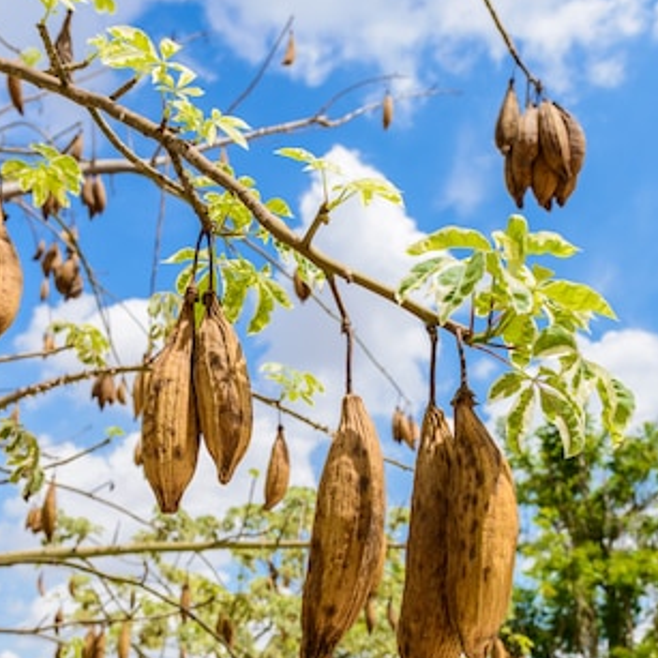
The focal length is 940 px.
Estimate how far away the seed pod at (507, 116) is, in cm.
174.9
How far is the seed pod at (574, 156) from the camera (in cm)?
166.4
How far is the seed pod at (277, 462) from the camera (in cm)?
155.2
